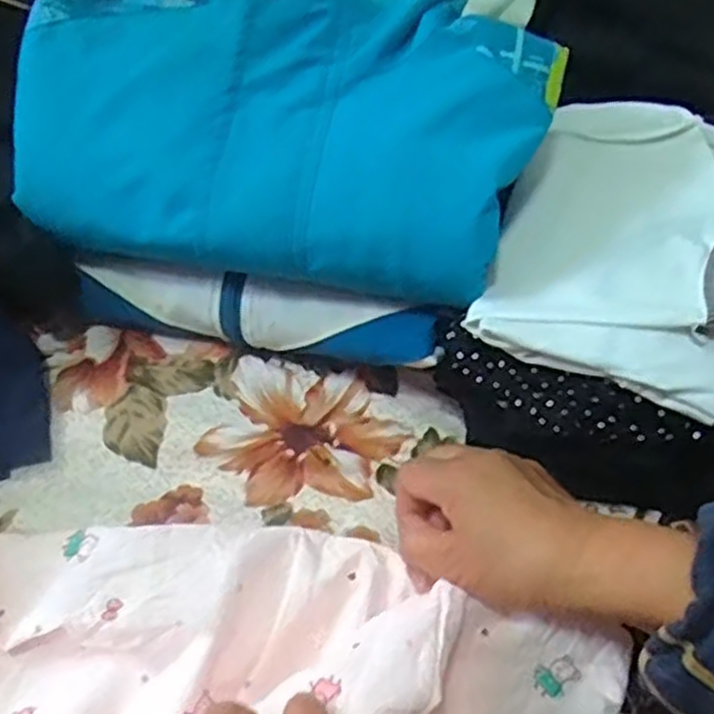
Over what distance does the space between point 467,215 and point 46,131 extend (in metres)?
0.25

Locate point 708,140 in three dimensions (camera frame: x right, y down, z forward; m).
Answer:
(0.226, -0.139, 0.502)

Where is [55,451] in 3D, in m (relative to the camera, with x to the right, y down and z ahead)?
(-0.179, 0.056, 0.463)

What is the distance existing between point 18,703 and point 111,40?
0.37 metres

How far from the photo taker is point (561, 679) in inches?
15.24

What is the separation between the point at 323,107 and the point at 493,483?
23.1 centimetres

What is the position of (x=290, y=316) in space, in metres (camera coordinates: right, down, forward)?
(-0.041, -0.025, 0.473)

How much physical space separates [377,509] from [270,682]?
109mm

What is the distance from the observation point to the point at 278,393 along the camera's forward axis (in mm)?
486

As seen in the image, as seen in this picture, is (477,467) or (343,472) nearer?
(477,467)

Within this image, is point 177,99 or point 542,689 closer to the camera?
point 542,689

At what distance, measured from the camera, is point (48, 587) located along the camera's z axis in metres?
0.39

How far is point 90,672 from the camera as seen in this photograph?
1.249 feet

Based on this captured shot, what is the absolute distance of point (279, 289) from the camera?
1.532 feet

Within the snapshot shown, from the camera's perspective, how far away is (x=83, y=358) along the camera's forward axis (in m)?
0.50

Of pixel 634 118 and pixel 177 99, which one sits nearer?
pixel 177 99

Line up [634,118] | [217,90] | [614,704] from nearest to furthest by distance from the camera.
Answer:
[614,704] < [217,90] < [634,118]

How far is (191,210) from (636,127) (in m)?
0.29

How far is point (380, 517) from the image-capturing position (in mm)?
442

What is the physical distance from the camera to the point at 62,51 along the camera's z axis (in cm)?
46.2

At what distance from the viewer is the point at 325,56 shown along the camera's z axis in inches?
17.78

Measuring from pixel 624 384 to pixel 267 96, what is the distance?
0.840ft

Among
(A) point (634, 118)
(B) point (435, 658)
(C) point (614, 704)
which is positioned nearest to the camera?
(B) point (435, 658)
